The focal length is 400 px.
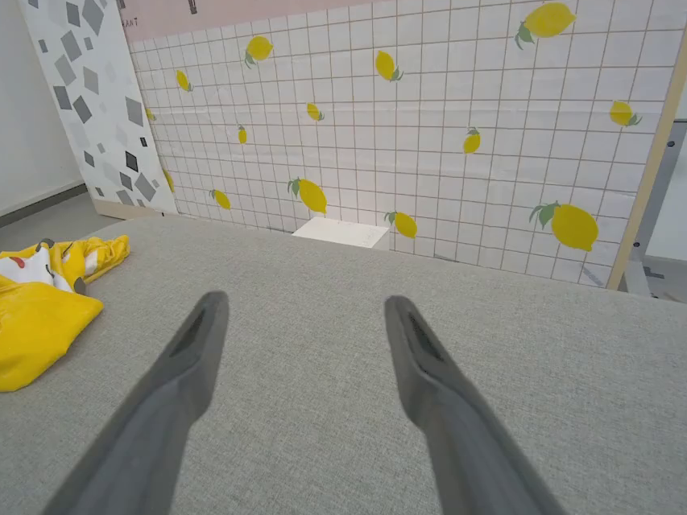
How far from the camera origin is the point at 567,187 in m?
0.80

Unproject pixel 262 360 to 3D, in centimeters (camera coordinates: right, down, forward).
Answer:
(-6.1, 7.9, 29.7)

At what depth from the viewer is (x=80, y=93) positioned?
1.28 meters

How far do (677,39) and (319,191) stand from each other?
712 mm

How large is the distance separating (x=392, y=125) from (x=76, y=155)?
4.309ft

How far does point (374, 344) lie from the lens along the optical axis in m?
0.31

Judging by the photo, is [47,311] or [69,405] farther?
[47,311]

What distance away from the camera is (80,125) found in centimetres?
137.4

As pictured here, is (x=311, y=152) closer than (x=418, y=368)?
No

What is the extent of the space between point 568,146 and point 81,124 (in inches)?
59.87

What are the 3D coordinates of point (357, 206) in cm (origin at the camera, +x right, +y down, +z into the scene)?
(3.4, -12.9, 102.0)

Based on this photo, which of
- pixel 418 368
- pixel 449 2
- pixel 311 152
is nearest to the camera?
pixel 418 368

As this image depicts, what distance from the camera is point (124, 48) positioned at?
1102 mm

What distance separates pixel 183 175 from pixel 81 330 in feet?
3.37

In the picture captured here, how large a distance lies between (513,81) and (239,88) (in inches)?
24.87

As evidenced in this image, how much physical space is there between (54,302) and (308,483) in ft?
0.93

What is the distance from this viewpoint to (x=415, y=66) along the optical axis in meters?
0.81

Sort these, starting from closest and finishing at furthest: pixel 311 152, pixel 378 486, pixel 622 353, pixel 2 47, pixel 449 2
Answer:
pixel 378 486 < pixel 622 353 < pixel 449 2 < pixel 311 152 < pixel 2 47

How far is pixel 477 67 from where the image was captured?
2.518 feet

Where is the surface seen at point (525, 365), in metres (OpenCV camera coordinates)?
(0.124, 0.075, 0.288)

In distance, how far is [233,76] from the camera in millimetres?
992

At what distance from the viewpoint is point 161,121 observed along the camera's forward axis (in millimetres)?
1178

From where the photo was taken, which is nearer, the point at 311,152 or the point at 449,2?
the point at 449,2
